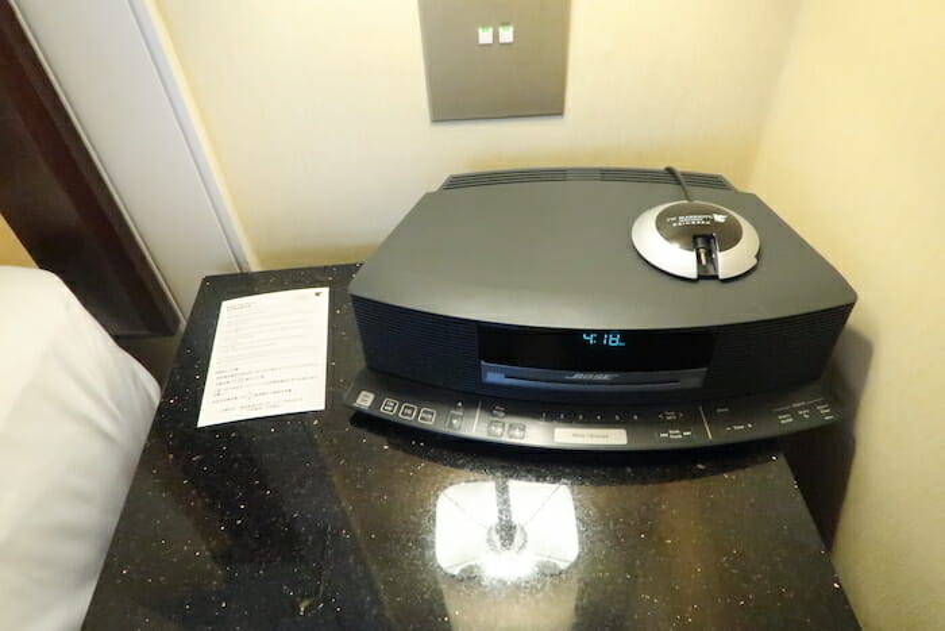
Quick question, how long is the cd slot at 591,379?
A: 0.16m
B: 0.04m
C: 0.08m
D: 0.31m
A
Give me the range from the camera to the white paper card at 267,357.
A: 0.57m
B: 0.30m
A
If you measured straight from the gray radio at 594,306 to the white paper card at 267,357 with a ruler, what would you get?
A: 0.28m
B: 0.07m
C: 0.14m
A
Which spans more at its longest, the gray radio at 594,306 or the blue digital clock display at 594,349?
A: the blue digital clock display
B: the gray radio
B
